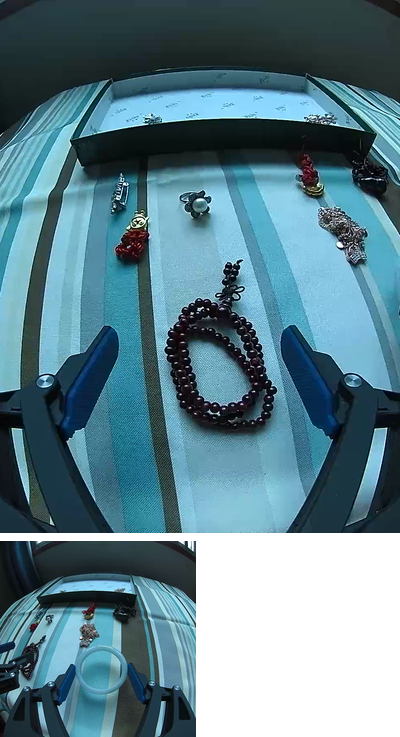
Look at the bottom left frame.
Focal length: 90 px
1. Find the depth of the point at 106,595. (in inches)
8.6 in
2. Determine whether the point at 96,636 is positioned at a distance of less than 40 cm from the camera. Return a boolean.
True
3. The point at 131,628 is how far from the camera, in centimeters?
17.9 cm
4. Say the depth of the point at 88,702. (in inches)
4.3 in
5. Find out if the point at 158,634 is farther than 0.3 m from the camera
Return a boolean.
False
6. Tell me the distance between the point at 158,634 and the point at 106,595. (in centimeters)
15.4 cm
